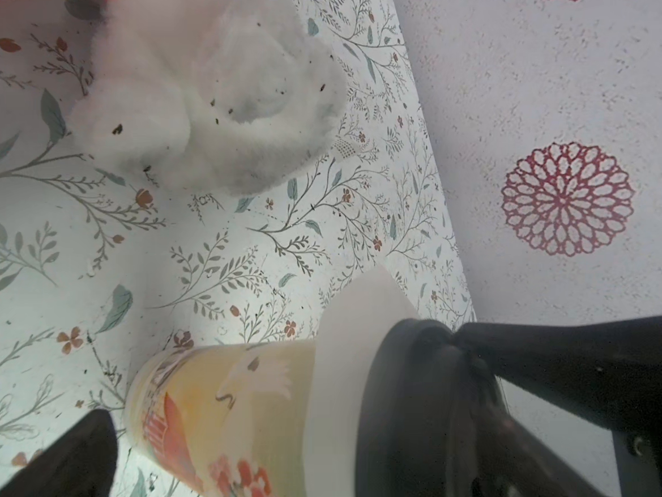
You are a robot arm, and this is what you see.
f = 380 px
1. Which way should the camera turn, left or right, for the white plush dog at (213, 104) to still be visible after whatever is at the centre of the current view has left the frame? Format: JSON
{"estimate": "left"}
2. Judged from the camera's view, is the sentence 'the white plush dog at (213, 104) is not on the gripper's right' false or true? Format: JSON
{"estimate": "true"}
